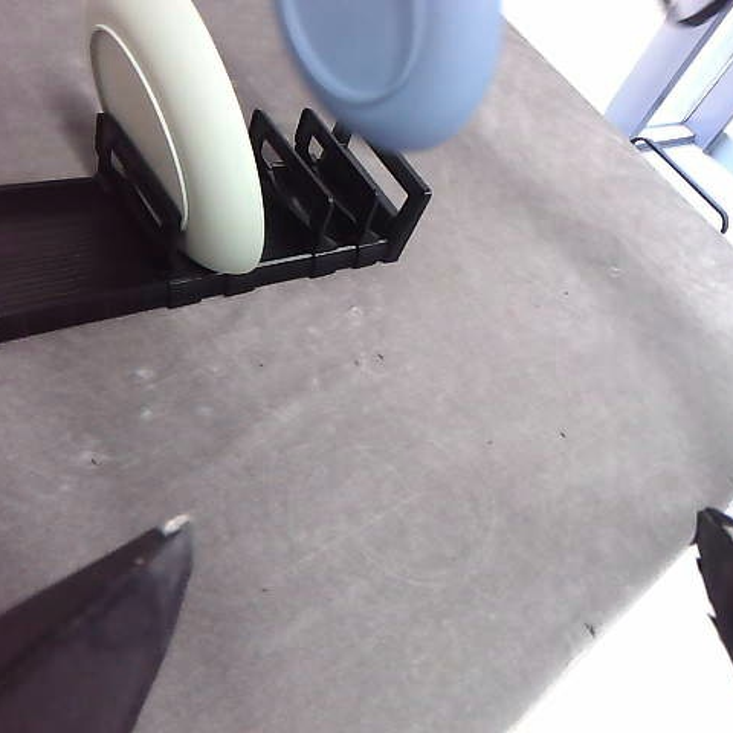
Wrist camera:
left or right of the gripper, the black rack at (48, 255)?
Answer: Left.
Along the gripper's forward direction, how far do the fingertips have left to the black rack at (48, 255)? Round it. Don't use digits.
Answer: Thirty-five centimetres.
